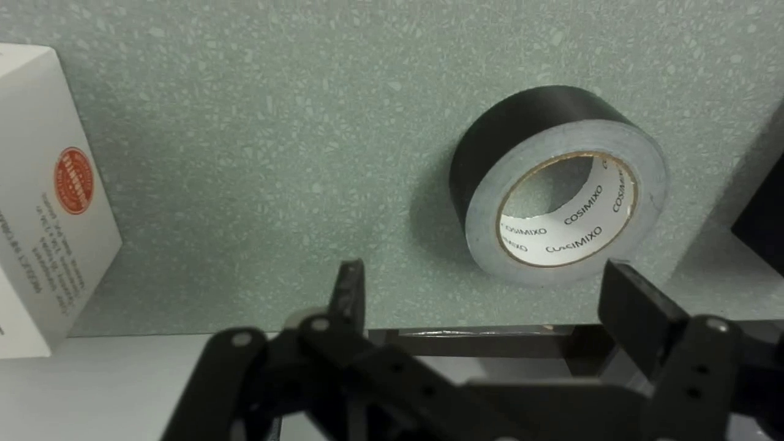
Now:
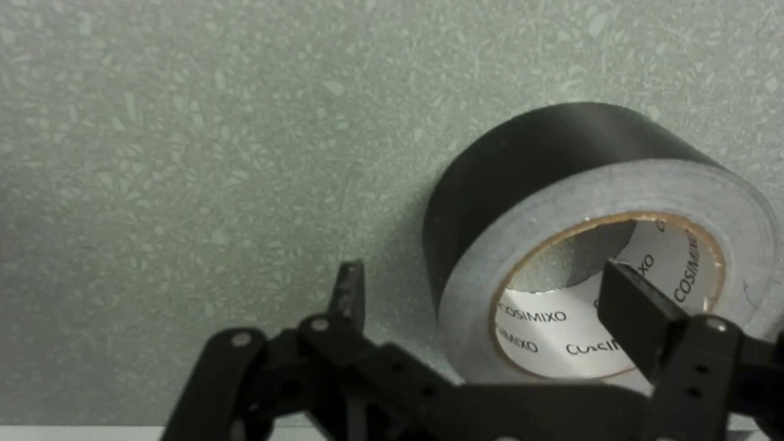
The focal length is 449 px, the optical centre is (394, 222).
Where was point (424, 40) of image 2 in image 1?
[450, 54]
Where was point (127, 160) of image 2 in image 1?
[263, 139]
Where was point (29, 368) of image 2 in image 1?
[180, 289]
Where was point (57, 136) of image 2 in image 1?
[222, 125]
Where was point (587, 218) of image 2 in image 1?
[552, 156]
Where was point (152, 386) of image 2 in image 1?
[261, 301]
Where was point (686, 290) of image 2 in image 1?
[619, 204]
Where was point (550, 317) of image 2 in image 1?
[535, 232]
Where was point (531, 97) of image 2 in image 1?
[518, 85]
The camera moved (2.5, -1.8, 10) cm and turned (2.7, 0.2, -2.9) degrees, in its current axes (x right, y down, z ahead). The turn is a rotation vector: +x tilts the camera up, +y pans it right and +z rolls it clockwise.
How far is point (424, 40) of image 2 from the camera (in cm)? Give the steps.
Same point in image 1: (450, 54)
Lens distortion: small
With the camera's turn undone = (450, 54) rotated by (-2.7, -0.2, 2.9) degrees = (455, 81)
Disparity in y = 81 − 40 = 41 px
Pixels from centre = 81 − 222 = -141 px
Depth = (focal length × move down − pixels from centre × move ahead) / disparity = (449 × (-1.8) − (-141) × 10) / 41 = (-808.2 − (-1410)) / 41 = 601.8 / 41 = 14.7 cm
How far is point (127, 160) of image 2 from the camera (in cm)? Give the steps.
Same point in image 1: (263, 139)
Lens distortion: small
With the camera's turn undone = (263, 139) rotated by (-2.7, -0.2, 2.9) degrees = (266, 154)
Disparity in x = 266 − 127 = 139 px
Pixels from centre = 266 − 394 = -128 px
Depth = (focal length × move right − pixels from centre × move ahead) / disparity = (449 × 2.5 − (-128) × 10) / 139 = (1122.5 − (-1280)) / 139 = 2402.5 / 139 = 17.3 cm
